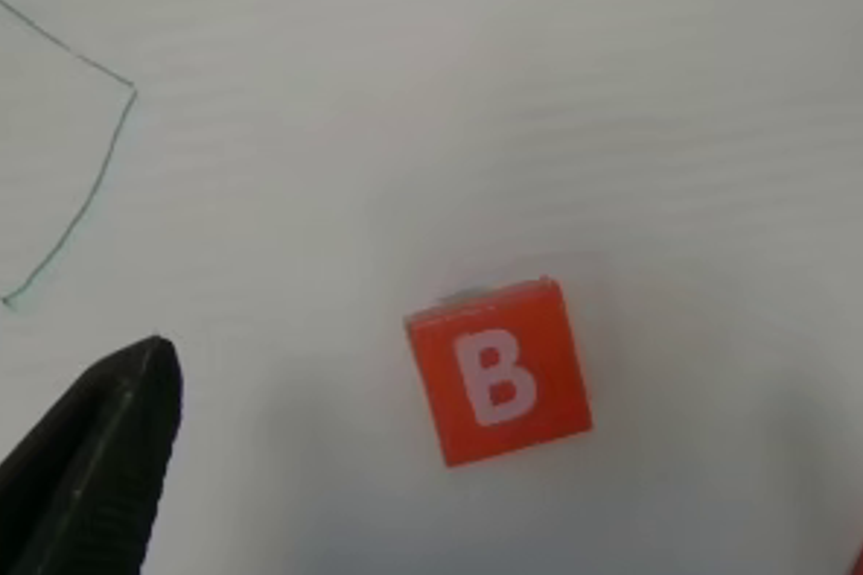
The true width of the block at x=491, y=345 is 0.028 m.
